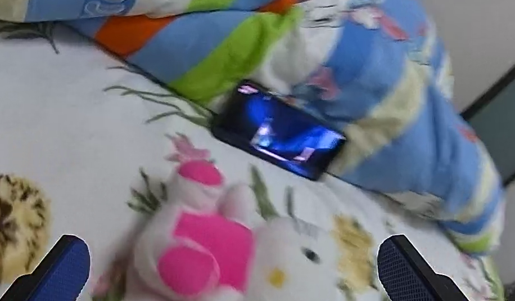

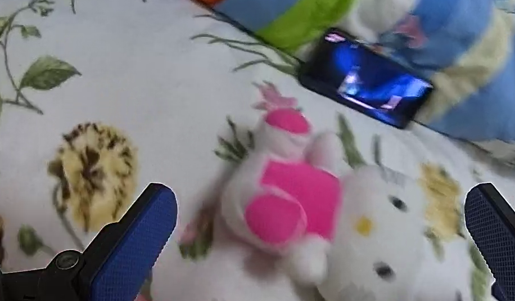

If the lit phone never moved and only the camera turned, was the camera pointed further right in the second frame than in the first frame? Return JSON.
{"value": "no"}
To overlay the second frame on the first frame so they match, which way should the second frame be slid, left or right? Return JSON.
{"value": "left"}
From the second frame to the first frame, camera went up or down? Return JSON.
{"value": "up"}
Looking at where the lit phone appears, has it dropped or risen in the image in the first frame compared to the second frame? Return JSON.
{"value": "dropped"}
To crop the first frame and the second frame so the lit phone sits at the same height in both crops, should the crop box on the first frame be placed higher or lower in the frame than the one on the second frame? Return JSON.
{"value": "lower"}
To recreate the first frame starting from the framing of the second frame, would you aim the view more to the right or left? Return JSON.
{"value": "right"}
